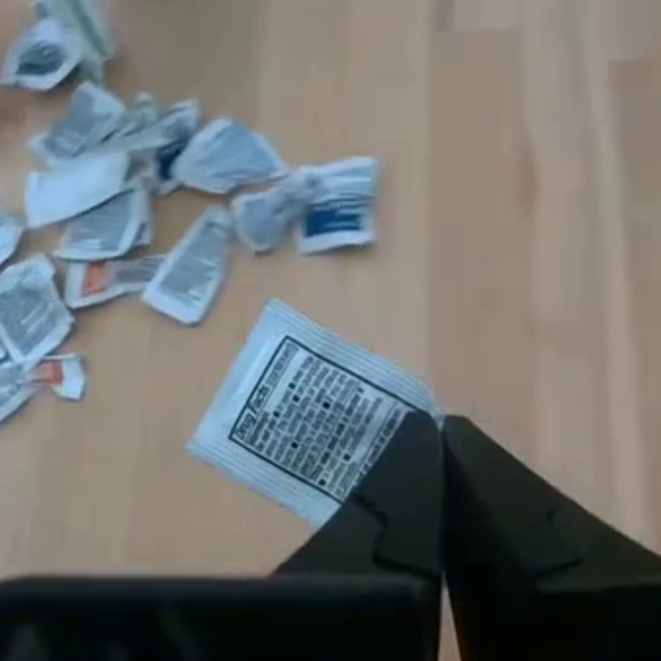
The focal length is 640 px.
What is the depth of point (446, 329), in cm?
30.0
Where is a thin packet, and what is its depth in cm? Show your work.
Pixel: (182, 290)
Edges: (167, 314), (230, 215)
Apparent span = √((230 − 167)² + (314 − 215)²) = 117 px
Real span ≈ 6.1 cm
Distance from the camera = focal length × real span ÷ apparent span = 640 × 6.1 ÷ 117 = 33.4 cm
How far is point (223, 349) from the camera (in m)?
0.312
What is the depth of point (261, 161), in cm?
33.2
